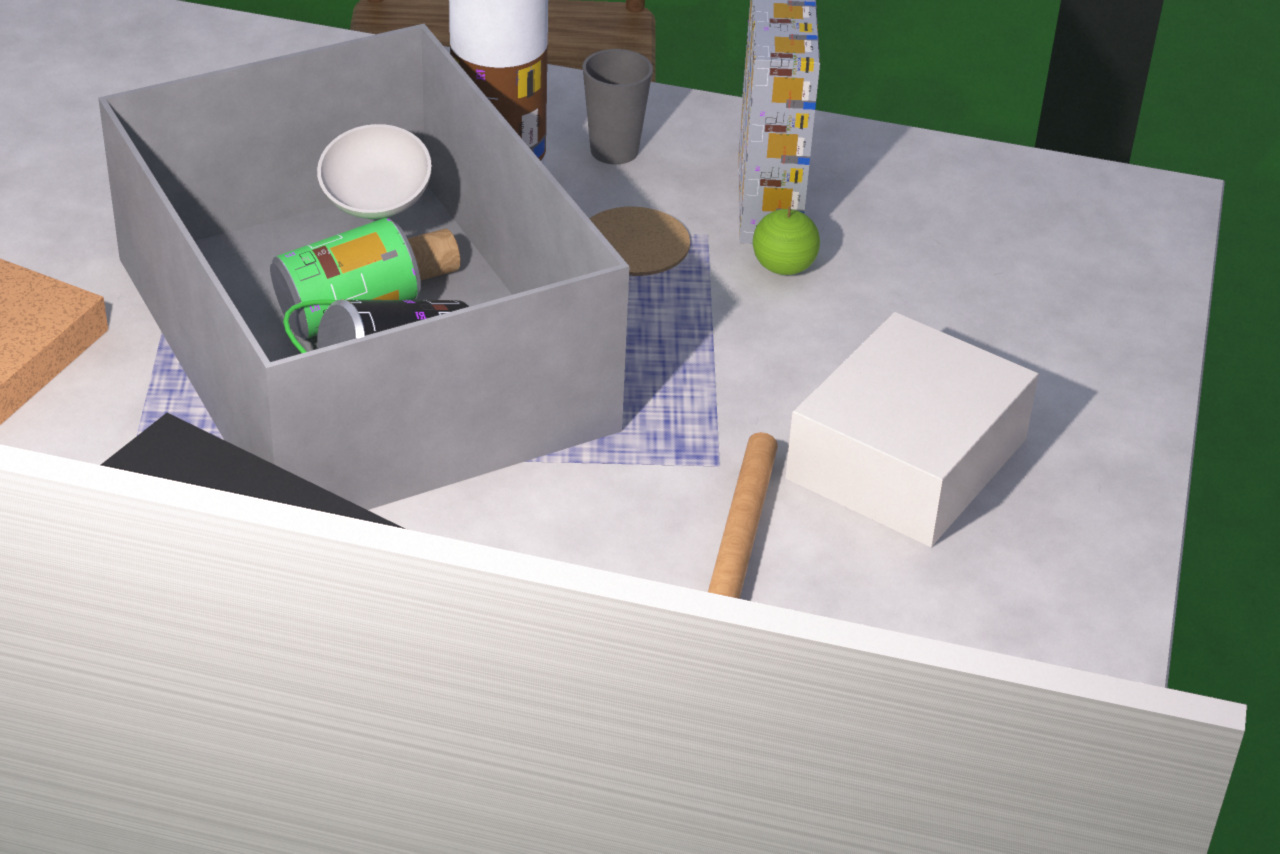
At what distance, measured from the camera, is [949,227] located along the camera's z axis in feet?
7.094

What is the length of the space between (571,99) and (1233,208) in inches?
74.70

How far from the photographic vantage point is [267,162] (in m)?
2.080

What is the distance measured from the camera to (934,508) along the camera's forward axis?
1.803 metres

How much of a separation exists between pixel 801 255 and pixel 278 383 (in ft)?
1.814

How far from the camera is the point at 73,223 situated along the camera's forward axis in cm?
211.3

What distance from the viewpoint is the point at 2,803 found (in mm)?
1604

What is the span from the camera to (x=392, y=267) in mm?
1950

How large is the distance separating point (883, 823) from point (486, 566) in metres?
0.286

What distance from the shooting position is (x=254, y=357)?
5.648 feet

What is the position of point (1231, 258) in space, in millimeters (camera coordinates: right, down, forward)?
(962, -274, 3767)

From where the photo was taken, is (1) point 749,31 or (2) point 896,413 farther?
(1) point 749,31

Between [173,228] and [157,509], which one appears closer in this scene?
[157,509]

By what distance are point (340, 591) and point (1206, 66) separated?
317.7 centimetres

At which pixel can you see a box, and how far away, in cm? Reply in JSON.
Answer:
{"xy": [777, 109], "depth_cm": 203.4}

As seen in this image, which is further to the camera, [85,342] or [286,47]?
[286,47]

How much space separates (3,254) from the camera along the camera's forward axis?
2073 mm

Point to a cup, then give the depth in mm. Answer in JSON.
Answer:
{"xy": [616, 103], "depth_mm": 2166}

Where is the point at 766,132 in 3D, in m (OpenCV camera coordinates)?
(0.112, -0.261, 2.050)
